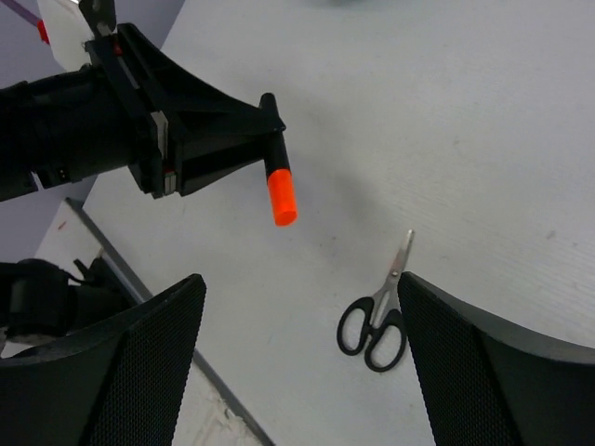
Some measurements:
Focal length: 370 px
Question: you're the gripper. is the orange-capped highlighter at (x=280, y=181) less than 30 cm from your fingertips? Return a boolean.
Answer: True

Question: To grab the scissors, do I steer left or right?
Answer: Right.

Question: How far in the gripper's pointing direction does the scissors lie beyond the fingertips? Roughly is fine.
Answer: 5 cm.

